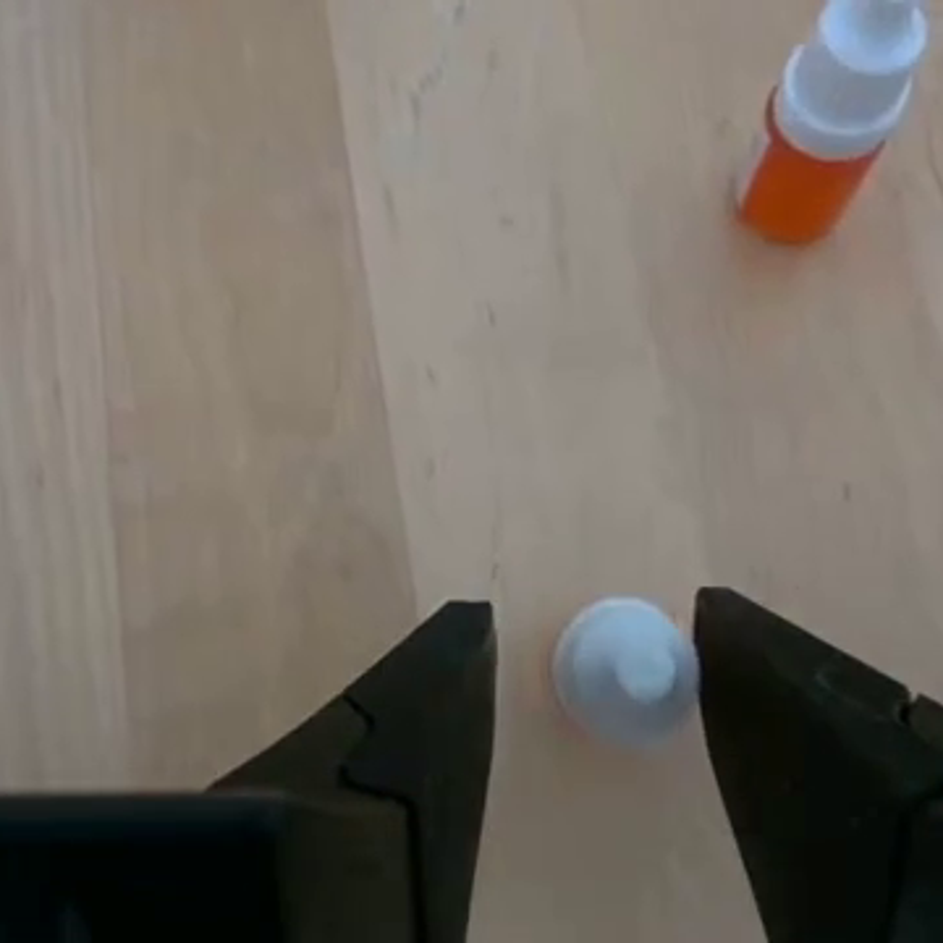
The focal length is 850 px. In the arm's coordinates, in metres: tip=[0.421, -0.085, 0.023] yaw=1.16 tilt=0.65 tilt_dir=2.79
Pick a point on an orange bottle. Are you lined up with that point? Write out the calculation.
Orange bottle: pixel (823, 129)
Spot straight below the gripper: (591, 635)
Offset right in the picture ≈ 0.033 m
Offset up in the picture ≈ 0.068 m
Picture right, in the arm's axes = (cos(yaw), sin(yaw)) = (cos(1.16), sin(1.16)) = (0.399, 0.917)
Picture up, in the arm's axes = (-sin(yaw), cos(yaw)) = (-0.917, 0.399)
Move = offset right × picture right + offset up × picture up = 0.033 × (0.399, 0.917) + 0.068 × (-0.917, 0.399) = (-0.049, 0.057) m
Goal = tip + move = (0.421, -0.085) + (-0.049, 0.057) = (0.372, -0.028) m
Distance to move = √((-0.049)² + 0.057²) = 0.075 m
Lined up (within 0.02 m)? 0.075 ≥ 0.02, so no
